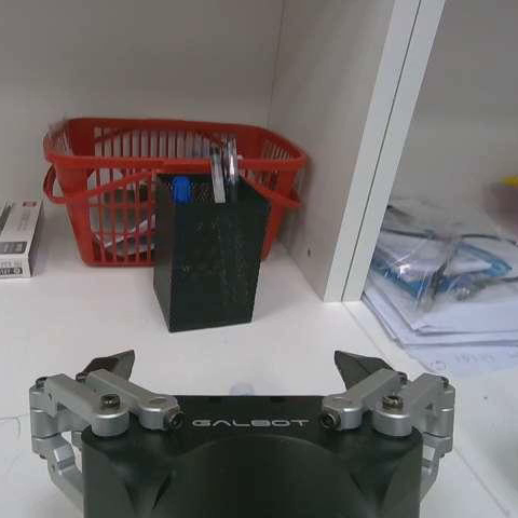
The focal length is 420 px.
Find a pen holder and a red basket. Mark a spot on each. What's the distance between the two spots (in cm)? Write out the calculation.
Pen holder: pixel (209, 242), depth ~ 31.0 cm
Red basket: pixel (106, 161), depth ~ 35.0 cm
Offset in the image plane ~ 11.1 cm
Depth offset = 35.0 - 31.0 = 4.0 cm
Total distance = sqrt(offset in the image plane**2 + depth offset**2) = sqrt(11.1**2 + 4.0**2) = 11.8 cm
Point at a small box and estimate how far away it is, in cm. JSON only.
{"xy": [0, 250], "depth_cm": 38.8}
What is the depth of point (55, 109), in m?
0.493
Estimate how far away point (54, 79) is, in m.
0.477
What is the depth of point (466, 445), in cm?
26.6
